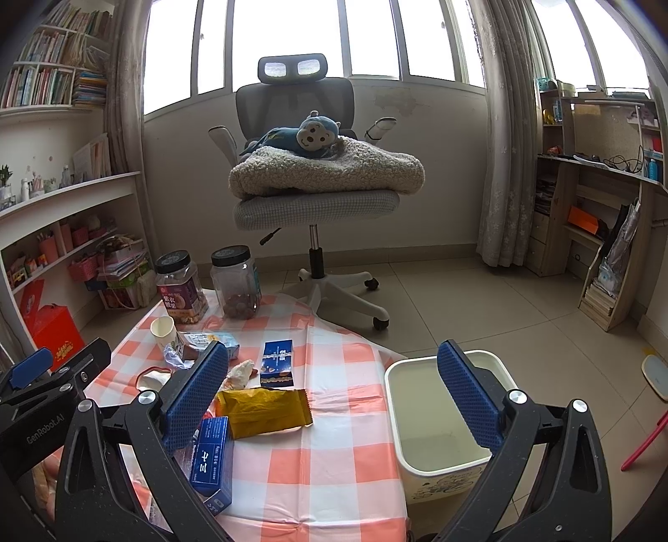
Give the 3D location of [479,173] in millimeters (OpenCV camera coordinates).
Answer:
(898, -615, 1326)

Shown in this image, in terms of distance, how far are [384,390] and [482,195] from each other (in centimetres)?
147.7

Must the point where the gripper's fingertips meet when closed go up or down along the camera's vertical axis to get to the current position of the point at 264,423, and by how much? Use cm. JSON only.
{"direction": "down", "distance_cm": 17.6}

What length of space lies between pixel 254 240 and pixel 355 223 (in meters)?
0.587

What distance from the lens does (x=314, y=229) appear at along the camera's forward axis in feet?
3.066

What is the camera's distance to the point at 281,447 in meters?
0.291

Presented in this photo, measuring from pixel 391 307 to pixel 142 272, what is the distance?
1372 mm

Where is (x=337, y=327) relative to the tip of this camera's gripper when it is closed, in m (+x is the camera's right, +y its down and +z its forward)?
(0.007, 0.096, 0.489)

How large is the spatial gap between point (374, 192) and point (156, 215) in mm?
1373

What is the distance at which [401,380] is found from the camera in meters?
0.422

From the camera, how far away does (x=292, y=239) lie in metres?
1.456

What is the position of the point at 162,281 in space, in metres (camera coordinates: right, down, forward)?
(-0.412, 0.022, 0.518)

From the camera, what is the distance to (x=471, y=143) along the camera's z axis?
4.115 ft

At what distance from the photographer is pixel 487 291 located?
3.694 feet

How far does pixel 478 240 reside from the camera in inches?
54.22

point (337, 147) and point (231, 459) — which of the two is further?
point (337, 147)

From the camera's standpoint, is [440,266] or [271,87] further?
[440,266]

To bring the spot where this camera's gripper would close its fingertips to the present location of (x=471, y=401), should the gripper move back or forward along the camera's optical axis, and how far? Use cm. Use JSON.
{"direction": "back", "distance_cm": 5.4}

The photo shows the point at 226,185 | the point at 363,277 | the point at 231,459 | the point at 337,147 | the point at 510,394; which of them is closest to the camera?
the point at 510,394

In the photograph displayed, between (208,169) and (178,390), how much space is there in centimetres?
147.9

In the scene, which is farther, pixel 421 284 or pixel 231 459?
pixel 421 284

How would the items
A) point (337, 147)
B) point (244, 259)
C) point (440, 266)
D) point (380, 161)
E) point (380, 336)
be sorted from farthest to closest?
point (440, 266)
point (380, 336)
point (337, 147)
point (380, 161)
point (244, 259)

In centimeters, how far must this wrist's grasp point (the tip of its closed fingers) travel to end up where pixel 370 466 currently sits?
25.1

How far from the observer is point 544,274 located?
118.7 cm

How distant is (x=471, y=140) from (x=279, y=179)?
1.287 metres

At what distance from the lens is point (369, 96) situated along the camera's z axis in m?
1.154

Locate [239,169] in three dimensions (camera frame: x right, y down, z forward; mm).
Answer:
(-250, -275, 613)
